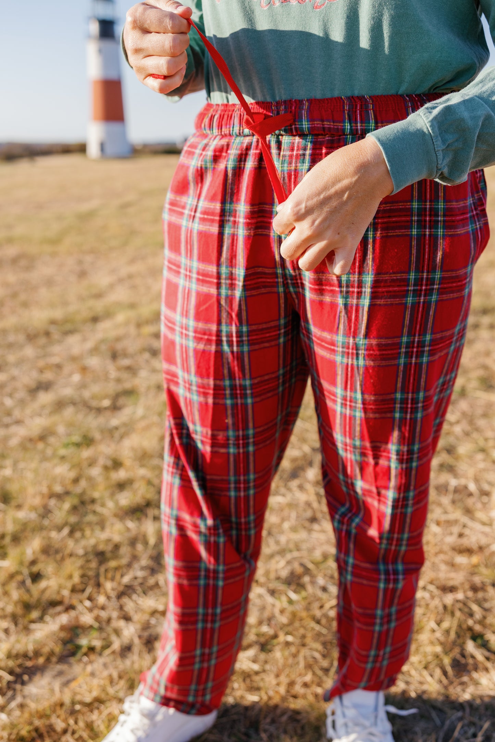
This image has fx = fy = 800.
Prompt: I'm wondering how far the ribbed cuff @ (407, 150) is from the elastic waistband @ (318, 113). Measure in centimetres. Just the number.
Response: 15.8

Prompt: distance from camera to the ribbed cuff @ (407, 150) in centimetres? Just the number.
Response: 97.1

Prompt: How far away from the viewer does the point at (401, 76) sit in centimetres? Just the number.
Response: 105.9

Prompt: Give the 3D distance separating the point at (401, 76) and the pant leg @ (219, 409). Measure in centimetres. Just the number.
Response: 53.7

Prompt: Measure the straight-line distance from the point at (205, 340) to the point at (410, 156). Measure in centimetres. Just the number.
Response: 40.9

